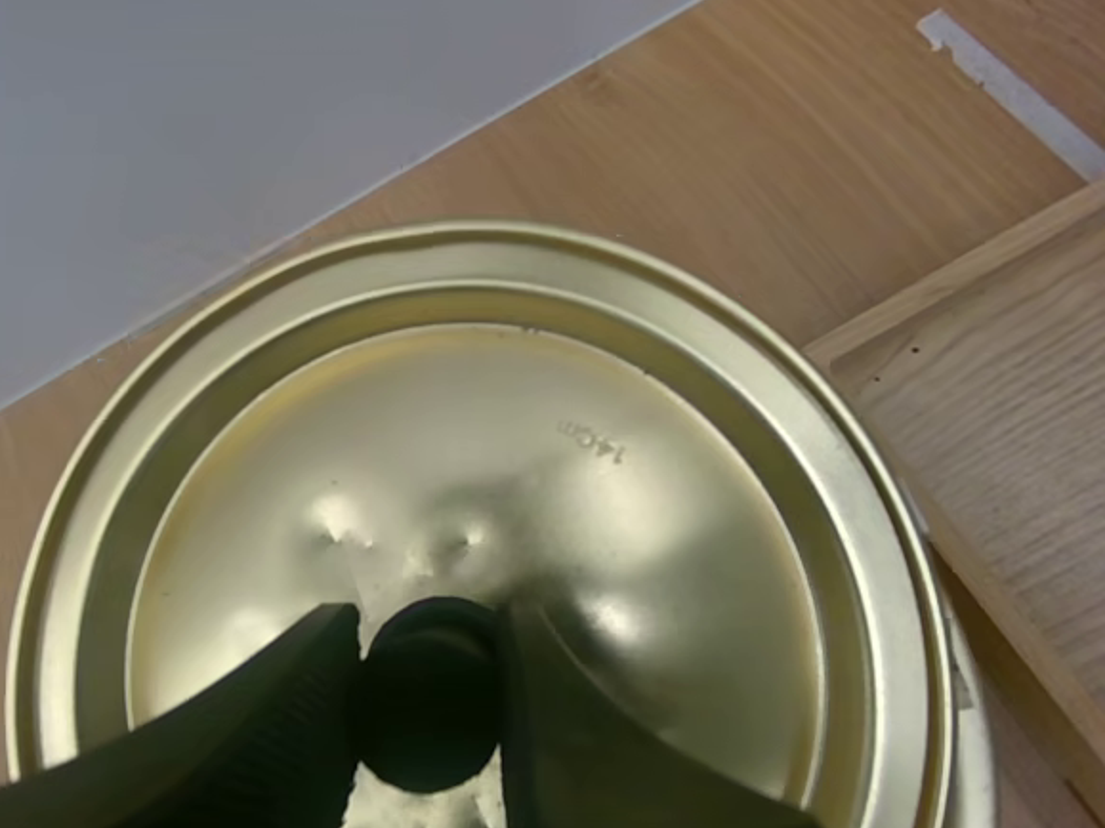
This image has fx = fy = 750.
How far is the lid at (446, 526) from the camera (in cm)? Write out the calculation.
Physical size ≈ 16.1 cm
Edges: (66, 470), (933, 598)
Size in pixels = √((933 − 66)² + (598 − 470)²) = 876 px
Distance = focal length × physical size / size in pixels = 750 × 16.1 / 876 = 13.8 cm
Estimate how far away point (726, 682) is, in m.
0.135
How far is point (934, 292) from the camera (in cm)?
21.4
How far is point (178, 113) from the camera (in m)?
0.267
